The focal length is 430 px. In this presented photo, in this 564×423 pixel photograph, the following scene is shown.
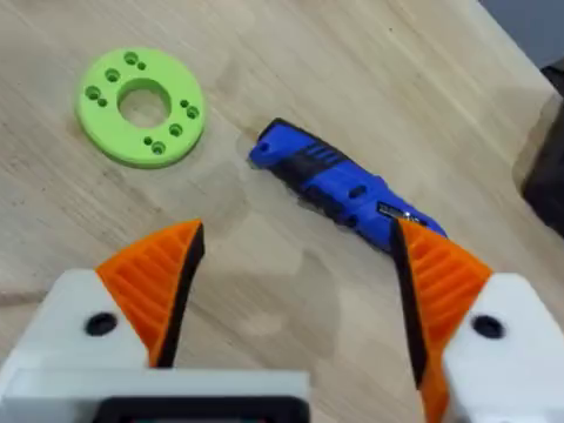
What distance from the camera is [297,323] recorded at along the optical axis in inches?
13.99

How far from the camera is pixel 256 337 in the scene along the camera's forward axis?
0.342 metres

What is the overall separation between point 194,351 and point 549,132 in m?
0.456

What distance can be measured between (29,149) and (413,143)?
0.329 m

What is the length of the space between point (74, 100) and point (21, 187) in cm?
7.3

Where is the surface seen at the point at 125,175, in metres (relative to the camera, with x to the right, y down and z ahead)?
(-0.117, -0.027, 0.320)

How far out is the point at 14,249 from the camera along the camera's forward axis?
290mm

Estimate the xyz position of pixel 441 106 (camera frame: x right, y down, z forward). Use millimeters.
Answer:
(164, -109, 440)

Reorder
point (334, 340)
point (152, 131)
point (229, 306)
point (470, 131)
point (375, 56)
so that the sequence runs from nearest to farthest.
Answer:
1. point (152, 131)
2. point (229, 306)
3. point (334, 340)
4. point (375, 56)
5. point (470, 131)

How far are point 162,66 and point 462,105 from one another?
0.309m

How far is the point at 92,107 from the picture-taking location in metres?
0.298

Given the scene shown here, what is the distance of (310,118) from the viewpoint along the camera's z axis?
0.384 m

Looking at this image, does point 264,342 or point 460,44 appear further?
point 460,44

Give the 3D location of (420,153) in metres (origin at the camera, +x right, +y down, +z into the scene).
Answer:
(0.137, -0.058, 0.423)

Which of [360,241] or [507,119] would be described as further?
[507,119]

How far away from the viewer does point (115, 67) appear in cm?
30.7

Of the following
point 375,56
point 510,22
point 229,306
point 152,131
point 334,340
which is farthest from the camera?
point 510,22

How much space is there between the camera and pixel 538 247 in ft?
1.524

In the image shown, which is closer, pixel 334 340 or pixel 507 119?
pixel 334 340

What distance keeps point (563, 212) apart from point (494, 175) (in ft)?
0.259

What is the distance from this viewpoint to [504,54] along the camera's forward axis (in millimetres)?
483

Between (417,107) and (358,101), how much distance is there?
6.8 centimetres

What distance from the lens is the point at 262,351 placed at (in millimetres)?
342
